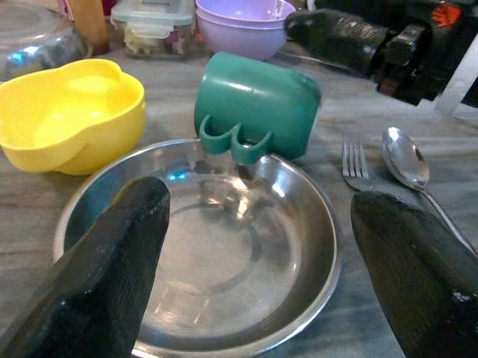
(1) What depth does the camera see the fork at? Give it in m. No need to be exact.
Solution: 0.28 meters
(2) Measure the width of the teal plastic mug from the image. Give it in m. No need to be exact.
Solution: 0.10 meters
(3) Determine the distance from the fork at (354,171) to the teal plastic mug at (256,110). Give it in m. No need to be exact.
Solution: 0.11 meters
